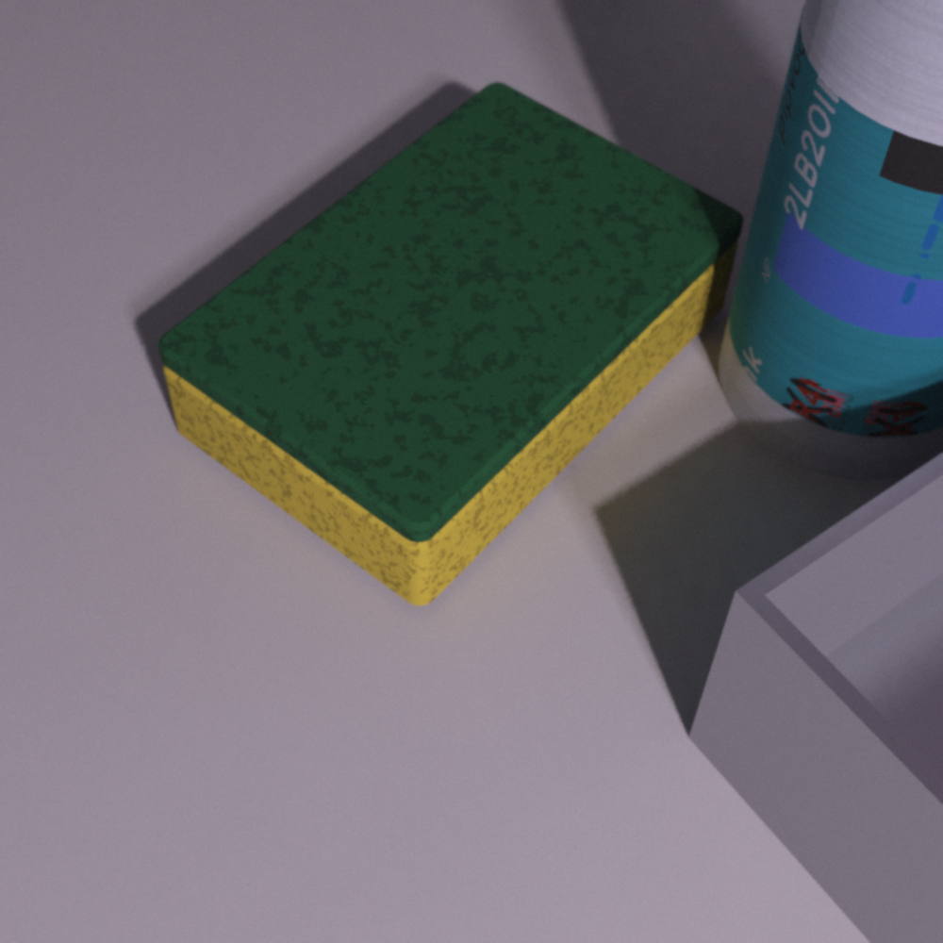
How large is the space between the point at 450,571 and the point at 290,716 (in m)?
0.042

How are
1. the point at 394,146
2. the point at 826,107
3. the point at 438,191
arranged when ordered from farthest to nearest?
the point at 394,146 > the point at 438,191 > the point at 826,107

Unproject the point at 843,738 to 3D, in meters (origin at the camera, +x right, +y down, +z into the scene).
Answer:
(0.057, 0.041, 0.222)

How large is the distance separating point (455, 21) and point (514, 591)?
0.606 feet

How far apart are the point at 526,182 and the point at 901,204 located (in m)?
0.095

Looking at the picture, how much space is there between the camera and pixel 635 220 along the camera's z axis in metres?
0.310

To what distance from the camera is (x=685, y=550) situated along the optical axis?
0.295 m

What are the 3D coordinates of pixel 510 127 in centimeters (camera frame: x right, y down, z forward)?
(0.9, -7.8, 32.7)

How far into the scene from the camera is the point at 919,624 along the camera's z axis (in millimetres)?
282

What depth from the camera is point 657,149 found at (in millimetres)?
368

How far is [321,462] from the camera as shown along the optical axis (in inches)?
10.64

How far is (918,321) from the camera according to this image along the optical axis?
26.6 centimetres

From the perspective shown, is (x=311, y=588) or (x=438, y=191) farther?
(x=438, y=191)

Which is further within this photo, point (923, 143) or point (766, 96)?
point (766, 96)

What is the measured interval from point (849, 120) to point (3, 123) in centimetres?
22.5

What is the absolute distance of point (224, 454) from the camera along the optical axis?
0.978 feet

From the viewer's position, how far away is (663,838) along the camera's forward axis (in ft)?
0.847

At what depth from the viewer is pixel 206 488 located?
0.302 meters

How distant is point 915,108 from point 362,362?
0.113 m

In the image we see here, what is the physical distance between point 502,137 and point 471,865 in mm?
161

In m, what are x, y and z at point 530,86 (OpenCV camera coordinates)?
(0.016, -0.102, 0.381)

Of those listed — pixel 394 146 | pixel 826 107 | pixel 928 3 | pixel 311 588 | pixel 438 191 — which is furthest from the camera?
pixel 394 146
